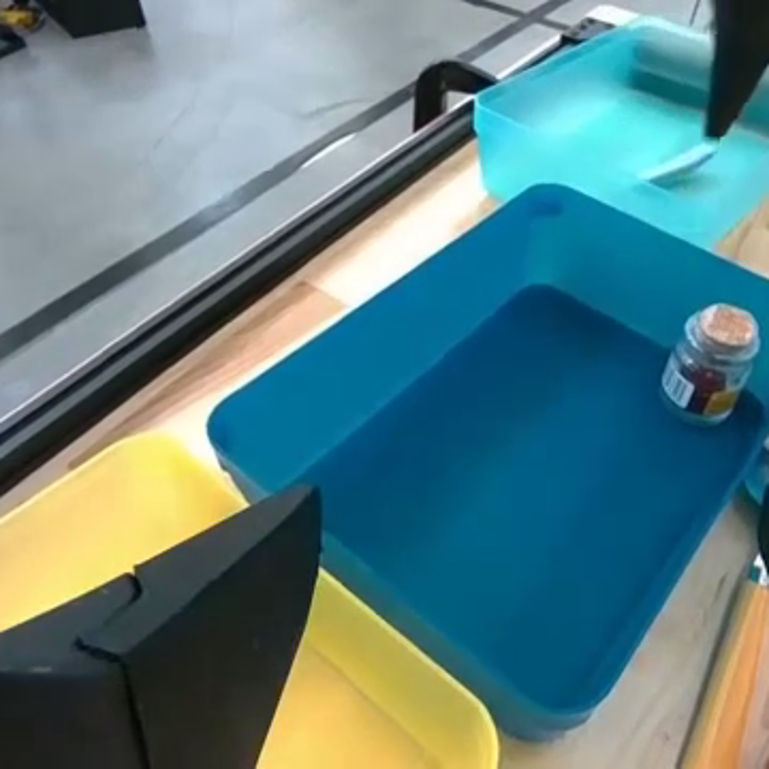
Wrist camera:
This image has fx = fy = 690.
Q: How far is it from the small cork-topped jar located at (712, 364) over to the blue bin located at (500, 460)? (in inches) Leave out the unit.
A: 5
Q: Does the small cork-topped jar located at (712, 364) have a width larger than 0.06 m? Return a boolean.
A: False
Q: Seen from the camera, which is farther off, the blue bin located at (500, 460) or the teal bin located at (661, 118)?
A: teal bin
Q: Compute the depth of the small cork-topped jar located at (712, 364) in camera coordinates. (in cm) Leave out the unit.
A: 35
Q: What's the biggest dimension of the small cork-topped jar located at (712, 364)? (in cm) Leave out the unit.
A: 7
